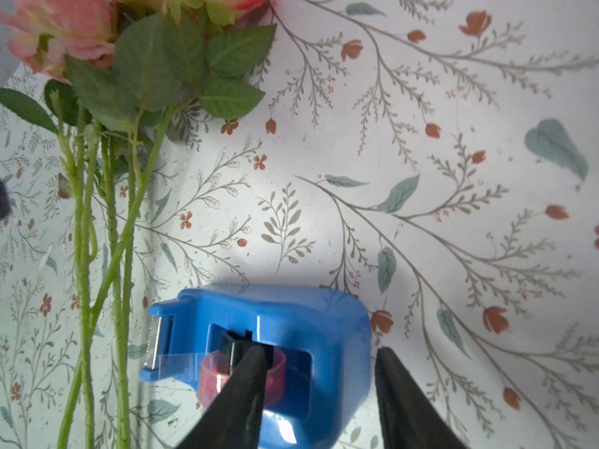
Query: Which side of the fingers is the floral table sheet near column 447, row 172 on, and how far over in millimetres?
Result: 69 mm right.
Query: Which side of the fingers is the blue tape dispenser on, and how far over in millimetres?
Result: 5 mm left.
Query: Measure how far the floral table sheet sits above or below the gripper's centerline in the wrist view. [millimetres]
Result: 48 mm up.
Query: How far must I push the gripper forward so the fingertips line up with the floral table sheet in millimetres?
Result: 73 mm.
Query: how far forward along the tool axis is the blue tape dispenser relative to the finger tips
[millimetres]
Result: 11 mm.
